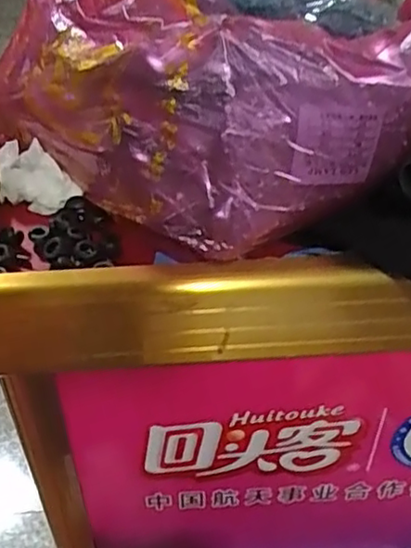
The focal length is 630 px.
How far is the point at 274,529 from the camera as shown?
0.547 metres

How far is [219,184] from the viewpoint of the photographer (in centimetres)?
33.4

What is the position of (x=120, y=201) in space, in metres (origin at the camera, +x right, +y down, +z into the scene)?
(-0.054, -0.045, 0.396)

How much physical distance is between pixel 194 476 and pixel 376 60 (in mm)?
321

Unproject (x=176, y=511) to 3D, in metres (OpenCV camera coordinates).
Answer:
(-0.024, 0.199, 0.516)

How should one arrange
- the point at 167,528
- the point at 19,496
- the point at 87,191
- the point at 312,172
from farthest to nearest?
the point at 19,496 → the point at 167,528 → the point at 87,191 → the point at 312,172

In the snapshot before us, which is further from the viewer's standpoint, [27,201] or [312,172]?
[27,201]

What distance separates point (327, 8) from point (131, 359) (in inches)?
10.31

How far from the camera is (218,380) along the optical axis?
1.344 feet

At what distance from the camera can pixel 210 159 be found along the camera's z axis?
342 mm

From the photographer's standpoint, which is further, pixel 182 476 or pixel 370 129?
pixel 182 476

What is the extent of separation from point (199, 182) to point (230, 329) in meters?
0.086

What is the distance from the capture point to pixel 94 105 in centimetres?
35.7

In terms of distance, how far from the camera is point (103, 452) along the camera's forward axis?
1.503ft

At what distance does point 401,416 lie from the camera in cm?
46.0

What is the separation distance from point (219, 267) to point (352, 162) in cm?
9.2

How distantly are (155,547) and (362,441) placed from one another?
0.215m

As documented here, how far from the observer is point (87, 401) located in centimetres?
41.2

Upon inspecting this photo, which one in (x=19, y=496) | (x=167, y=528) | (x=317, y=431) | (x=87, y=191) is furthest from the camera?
(x=19, y=496)

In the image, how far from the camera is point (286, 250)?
0.373m

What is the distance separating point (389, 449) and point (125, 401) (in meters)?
0.209

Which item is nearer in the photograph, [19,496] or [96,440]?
[96,440]

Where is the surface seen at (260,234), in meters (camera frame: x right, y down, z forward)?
(0.030, -0.022, 0.353)
